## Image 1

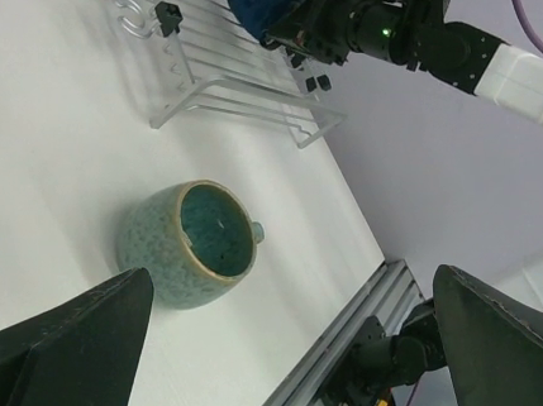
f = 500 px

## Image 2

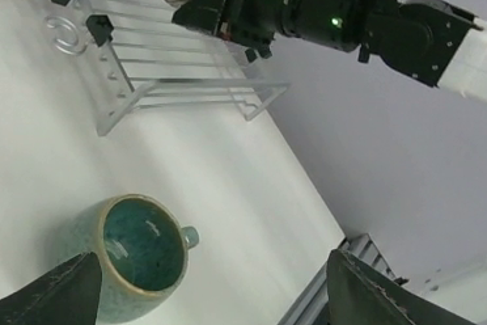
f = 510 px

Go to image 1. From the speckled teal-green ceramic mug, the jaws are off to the right as seen in the photo.
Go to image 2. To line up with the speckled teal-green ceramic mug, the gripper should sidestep left.
